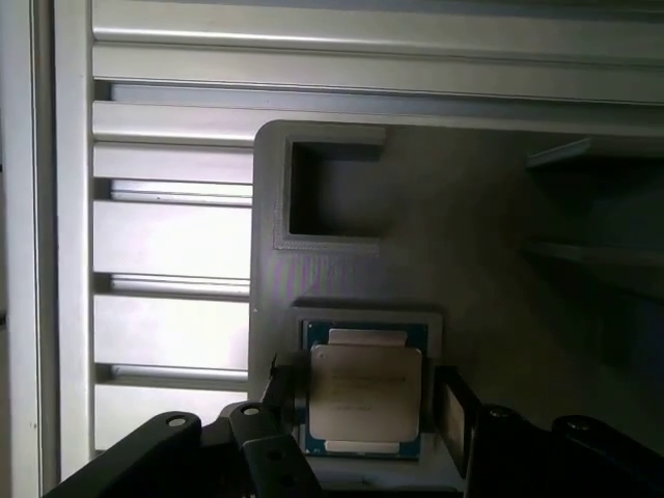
**Question:** Depth to the surface at x=95, y=209, please. (in inches) No need to be exact.
**Answer:** 7

**Question:** Guess how far the surface at x=11, y=185 is from the lens. (in inches) No need to be exact.
**Answer:** 7

**Question:** Now find how far the cpu located at x=365, y=363 is from the surface at x=2, y=397. (in inches) No need to be exact.
**Answer:** 6

**Question:** What's the camera depth reading for the cpu located at x=365, y=363, in inches? No need to be exact.
**Answer:** 6

